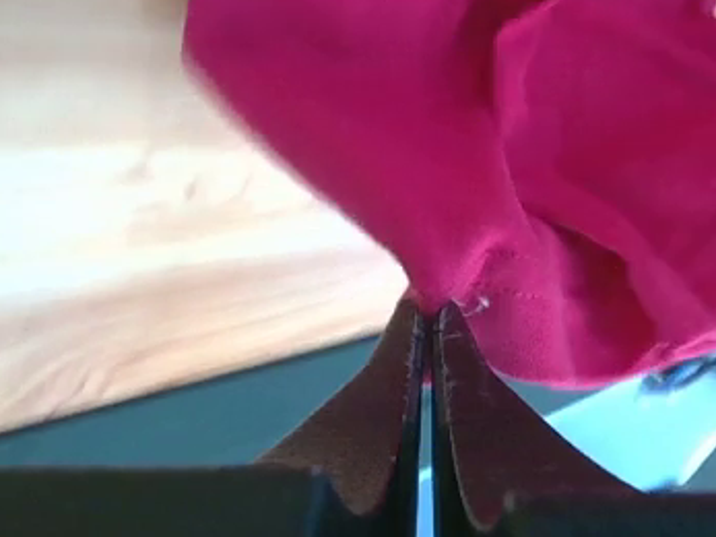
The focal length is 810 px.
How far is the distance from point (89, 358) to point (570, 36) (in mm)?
165

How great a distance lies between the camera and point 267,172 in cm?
22.5

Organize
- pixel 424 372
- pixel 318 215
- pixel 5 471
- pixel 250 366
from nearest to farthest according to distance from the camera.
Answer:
pixel 5 471 < pixel 424 372 < pixel 318 215 < pixel 250 366

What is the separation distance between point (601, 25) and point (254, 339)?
5.89 inches

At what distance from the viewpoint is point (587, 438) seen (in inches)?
22.54

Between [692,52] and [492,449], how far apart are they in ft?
0.61

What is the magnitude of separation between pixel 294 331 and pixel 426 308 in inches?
5.97

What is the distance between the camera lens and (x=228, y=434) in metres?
0.30

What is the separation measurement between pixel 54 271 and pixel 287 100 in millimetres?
81

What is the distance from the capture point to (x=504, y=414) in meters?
0.09

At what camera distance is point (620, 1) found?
23.9cm

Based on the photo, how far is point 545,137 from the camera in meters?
0.21

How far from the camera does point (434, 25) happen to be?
0.666 ft

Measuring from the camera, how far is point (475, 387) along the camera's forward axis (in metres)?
0.10

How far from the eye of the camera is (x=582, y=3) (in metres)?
0.23

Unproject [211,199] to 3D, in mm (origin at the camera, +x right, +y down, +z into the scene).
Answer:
(-39, -19, 220)

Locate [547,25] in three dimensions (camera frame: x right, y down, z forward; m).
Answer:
(0.054, -0.069, 0.221)

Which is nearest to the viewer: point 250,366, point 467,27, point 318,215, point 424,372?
point 424,372

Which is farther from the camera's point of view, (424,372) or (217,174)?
(217,174)

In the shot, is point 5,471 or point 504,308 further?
point 504,308

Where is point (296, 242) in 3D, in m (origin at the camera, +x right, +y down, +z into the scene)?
(-0.019, -0.008, 0.251)

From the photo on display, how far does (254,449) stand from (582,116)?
0.594 ft

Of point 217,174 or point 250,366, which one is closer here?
point 217,174
